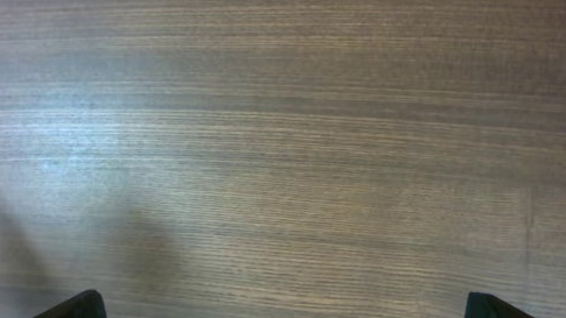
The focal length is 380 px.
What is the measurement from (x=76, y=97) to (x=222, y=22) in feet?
0.466

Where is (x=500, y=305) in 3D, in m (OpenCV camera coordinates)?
(0.048, 0.033, 0.082)

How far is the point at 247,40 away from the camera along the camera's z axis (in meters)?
0.321

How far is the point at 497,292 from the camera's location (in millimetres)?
266

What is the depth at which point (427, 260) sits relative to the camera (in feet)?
0.903

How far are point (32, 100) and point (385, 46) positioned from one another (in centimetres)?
30.7

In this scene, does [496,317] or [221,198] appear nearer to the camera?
[496,317]

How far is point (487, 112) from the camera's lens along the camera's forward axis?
0.945 ft

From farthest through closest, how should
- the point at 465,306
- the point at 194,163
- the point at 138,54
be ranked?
the point at 138,54
the point at 194,163
the point at 465,306

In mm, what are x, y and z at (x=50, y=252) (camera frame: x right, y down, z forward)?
(-192, 77, 311)

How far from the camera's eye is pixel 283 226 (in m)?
0.292

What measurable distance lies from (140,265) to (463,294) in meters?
0.248

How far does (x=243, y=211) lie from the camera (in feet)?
0.977

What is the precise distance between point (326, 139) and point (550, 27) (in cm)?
19.6

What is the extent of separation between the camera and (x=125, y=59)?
0.332 meters

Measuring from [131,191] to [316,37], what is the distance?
19.8cm

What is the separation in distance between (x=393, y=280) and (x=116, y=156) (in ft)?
0.799

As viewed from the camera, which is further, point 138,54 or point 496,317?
point 138,54

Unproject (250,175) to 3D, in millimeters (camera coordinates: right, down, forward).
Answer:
(-26, 13, 302)

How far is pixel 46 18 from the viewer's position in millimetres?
349

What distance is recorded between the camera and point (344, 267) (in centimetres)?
28.1

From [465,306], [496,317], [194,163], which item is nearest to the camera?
[496,317]

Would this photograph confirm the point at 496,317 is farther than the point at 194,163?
No
